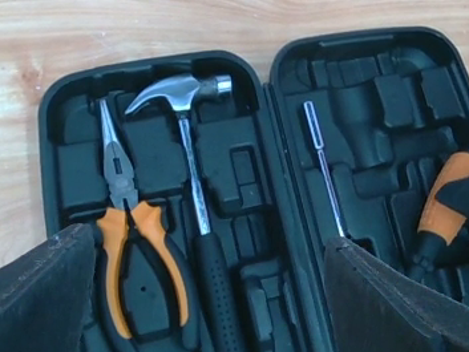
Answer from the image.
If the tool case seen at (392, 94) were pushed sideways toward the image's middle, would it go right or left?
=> Left
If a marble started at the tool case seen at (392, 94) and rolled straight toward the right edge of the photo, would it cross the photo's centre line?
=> No
